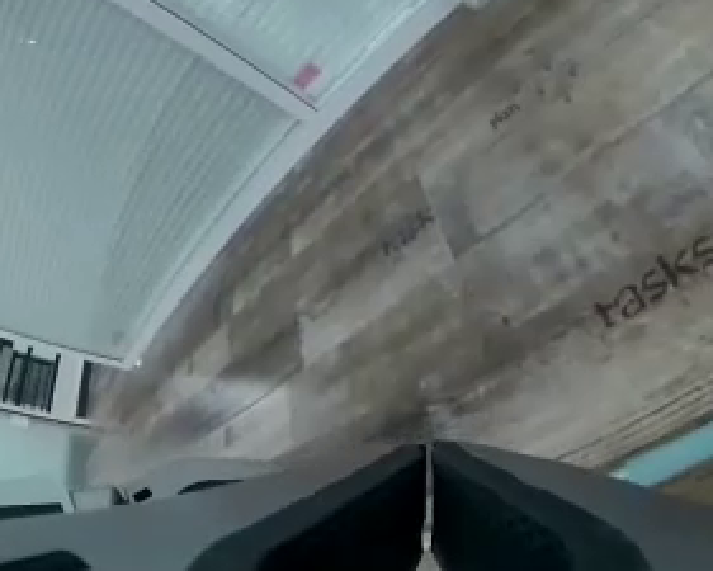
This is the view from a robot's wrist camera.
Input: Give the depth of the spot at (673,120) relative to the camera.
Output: 23.8 centimetres.
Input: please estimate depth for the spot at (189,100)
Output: 63.4 centimetres.
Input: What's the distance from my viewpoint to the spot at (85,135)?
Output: 64.1 centimetres.
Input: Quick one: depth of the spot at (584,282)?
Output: 27.4 centimetres.
